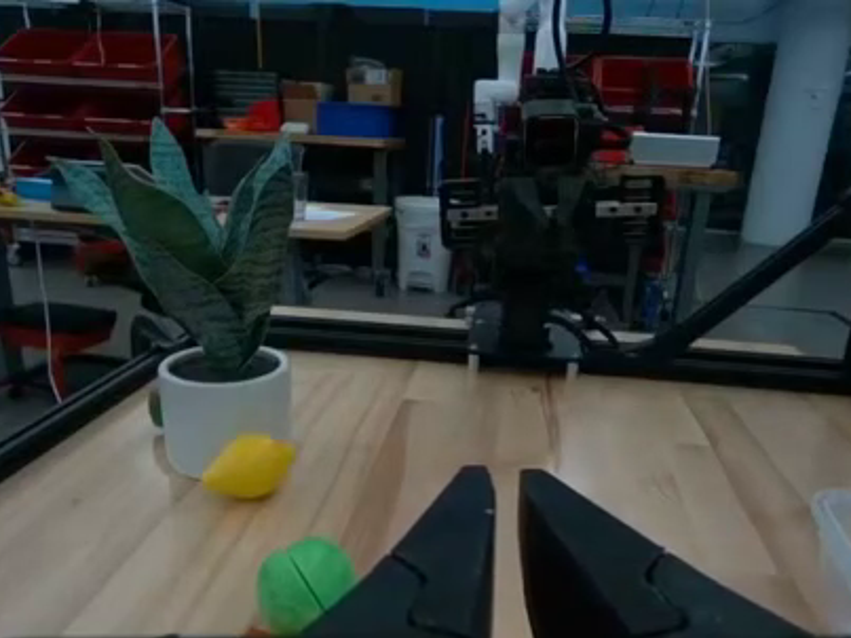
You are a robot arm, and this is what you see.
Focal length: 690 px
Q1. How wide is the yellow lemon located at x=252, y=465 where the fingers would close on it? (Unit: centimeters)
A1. 4.6 cm.

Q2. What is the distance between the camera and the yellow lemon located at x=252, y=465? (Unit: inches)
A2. 17.9 in.

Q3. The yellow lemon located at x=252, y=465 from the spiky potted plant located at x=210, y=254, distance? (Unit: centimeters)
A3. 14.0 cm.

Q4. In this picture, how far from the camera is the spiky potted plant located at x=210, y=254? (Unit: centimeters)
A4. 43.9 cm.

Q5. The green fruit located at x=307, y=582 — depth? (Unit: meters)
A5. 0.326 m.

